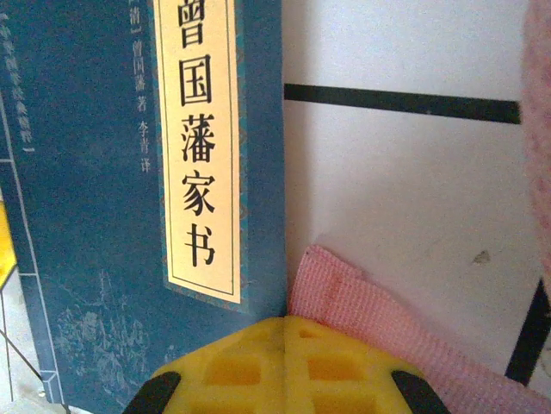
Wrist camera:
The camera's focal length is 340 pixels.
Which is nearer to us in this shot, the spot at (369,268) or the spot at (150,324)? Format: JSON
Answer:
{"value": "spot at (369,268)"}
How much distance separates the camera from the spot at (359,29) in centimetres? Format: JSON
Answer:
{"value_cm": 7}
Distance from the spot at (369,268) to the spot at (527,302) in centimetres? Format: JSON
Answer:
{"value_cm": 3}
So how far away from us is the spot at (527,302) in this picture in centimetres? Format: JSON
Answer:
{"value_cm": 6}
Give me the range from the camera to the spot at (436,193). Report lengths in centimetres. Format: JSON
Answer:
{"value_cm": 7}
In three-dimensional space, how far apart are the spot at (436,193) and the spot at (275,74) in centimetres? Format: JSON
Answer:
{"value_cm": 4}
